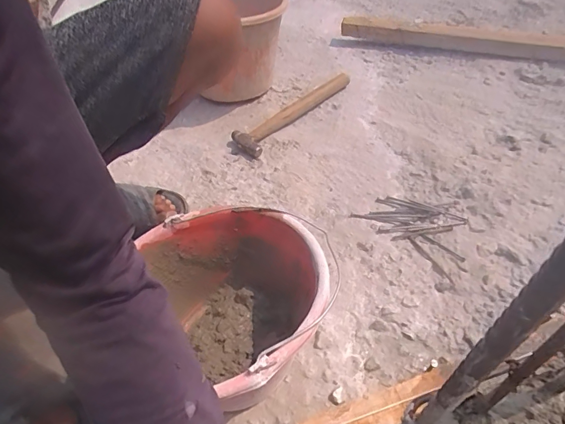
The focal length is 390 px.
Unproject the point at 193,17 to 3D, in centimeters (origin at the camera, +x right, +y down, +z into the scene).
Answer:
(-9.0, -19.5, 39.4)

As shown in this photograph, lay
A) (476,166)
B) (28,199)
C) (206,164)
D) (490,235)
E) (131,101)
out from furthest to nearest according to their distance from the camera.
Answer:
(206,164)
(476,166)
(490,235)
(131,101)
(28,199)

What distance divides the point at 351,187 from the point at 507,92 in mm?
510

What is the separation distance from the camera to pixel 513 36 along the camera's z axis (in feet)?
3.48

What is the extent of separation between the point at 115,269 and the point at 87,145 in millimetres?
93

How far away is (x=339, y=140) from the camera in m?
0.86

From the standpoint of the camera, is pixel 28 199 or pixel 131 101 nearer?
pixel 28 199

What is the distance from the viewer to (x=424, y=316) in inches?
22.57

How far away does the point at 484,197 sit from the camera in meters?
0.72

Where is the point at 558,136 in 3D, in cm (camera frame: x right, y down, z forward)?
(58.0, -15.9, 82.2)

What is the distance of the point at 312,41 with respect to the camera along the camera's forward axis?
1.27 metres

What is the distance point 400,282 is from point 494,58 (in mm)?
762

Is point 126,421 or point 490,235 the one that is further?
point 490,235

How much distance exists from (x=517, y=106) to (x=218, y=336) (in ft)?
2.78

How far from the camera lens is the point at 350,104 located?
956 millimetres

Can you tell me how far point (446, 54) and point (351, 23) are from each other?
0.941ft

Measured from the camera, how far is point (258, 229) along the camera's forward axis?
1.702 feet

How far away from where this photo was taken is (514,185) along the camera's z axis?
0.73 meters

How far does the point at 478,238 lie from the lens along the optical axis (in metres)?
0.66

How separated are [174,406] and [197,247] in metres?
0.26

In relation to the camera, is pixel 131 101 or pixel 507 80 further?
pixel 507 80

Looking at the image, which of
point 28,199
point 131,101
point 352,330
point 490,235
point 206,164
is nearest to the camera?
point 28,199

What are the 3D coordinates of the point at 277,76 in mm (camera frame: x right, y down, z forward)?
(-14, -369, 1069)
